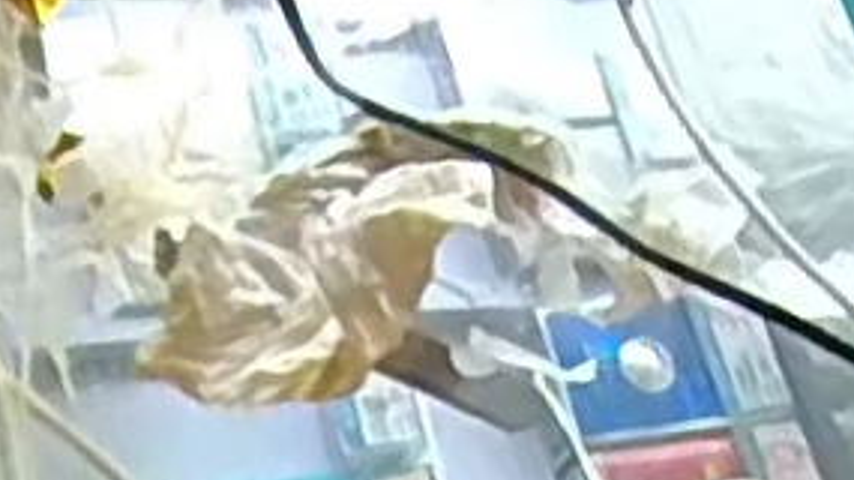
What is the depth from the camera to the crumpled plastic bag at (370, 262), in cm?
48.9
